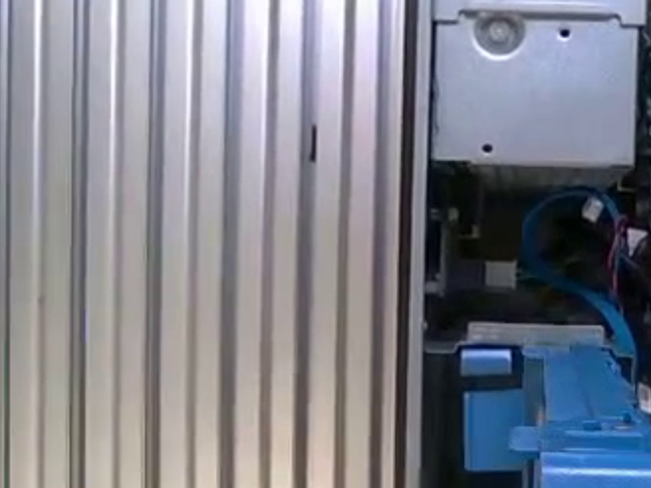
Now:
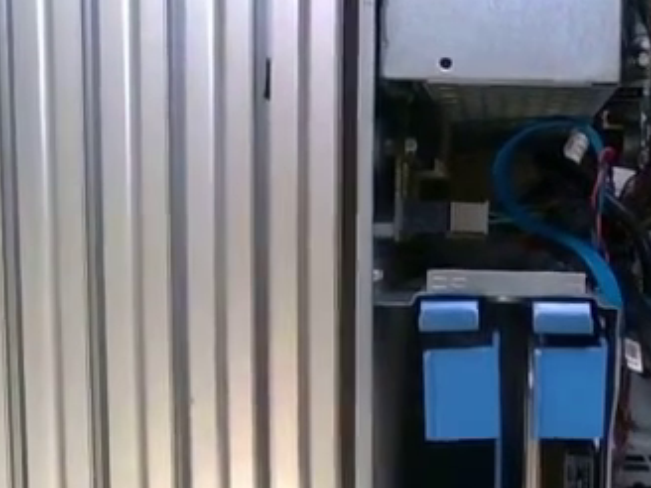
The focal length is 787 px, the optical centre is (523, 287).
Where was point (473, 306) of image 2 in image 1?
[507, 354]
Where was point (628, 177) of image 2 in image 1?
[640, 237]
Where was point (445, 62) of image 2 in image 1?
[487, 147]
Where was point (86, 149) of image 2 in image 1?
[149, 206]
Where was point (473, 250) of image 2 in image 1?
[502, 303]
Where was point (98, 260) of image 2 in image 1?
[156, 306]
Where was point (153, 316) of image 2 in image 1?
[205, 358]
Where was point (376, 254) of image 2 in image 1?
[425, 309]
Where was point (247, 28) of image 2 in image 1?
[297, 99]
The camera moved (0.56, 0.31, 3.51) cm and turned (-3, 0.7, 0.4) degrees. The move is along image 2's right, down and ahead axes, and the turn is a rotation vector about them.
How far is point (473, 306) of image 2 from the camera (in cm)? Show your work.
Match in image 1: (507, 354)
Lens distortion: small
With the camera's turn undone = (507, 354) rotated by (3, -0.7, -0.4) degrees = (498, 313)
Shift in x = 498 - 473 = 25 px
Pixels from centre = 498 - 523 = -25 px
Depth = (focal length · move right - pixels from centre · move ahead) / shift = (787 · 0.56 - (-25) · 3.51) / 25 = (440.72 - (-87.75)) / 25 = 528.47 / 25 = 21.1 cm
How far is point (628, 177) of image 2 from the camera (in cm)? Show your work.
Match in image 1: (640, 237)
Lens distortion: small
With the camera's turn undone = (640, 237) rotated by (3, -0.7, -0.4) degrees = (630, 195)
Shift in y = 195 - 177 = 18 px
Pixels from centre = 195 - 287 = -92 px
Depth = (focal length · move down - pixels from centre · move ahead) / shift = (787 · 0.31 - (-92) · 3.51) / 18 = (243.97 - (-322.92)) / 18 = 566.89 / 18 = 31.5 cm
